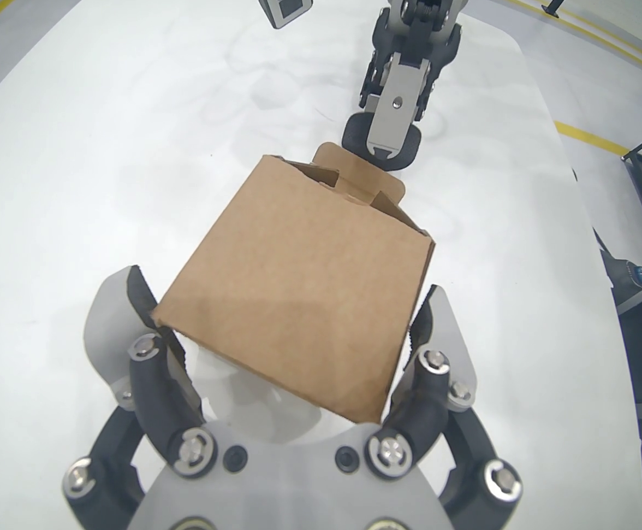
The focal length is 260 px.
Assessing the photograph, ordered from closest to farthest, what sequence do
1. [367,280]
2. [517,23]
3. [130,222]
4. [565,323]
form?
[367,280] < [130,222] < [565,323] < [517,23]

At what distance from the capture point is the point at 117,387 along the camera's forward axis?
7.1 cm

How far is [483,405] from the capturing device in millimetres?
177

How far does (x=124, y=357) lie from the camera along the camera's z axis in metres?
0.07

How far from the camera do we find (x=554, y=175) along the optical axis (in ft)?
1.00

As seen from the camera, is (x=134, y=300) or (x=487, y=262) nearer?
(x=134, y=300)

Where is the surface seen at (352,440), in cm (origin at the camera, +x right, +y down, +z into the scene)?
(0.8, 4.1, 6.0)

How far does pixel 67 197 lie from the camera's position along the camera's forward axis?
0.16 meters

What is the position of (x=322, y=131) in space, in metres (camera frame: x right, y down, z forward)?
(0.002, -0.119, 0.238)

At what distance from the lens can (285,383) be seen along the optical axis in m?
0.09

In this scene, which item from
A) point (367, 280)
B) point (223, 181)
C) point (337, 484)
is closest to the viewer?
point (337, 484)

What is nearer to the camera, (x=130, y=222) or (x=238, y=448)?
(x=238, y=448)

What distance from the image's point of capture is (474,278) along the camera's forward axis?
21.8 cm

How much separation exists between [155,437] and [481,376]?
7.94 inches

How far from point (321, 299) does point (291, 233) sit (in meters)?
0.03

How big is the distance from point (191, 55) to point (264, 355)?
29.7 centimetres

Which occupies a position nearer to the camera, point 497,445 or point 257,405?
point 257,405

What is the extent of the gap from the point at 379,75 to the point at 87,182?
0.21 metres

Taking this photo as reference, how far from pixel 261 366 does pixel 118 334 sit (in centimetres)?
4.6

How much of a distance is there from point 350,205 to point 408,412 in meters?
0.08

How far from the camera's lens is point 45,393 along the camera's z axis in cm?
11.5

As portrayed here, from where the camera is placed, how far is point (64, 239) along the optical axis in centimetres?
14.8

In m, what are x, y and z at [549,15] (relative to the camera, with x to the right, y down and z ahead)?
(1.951, -2.114, 2.150)
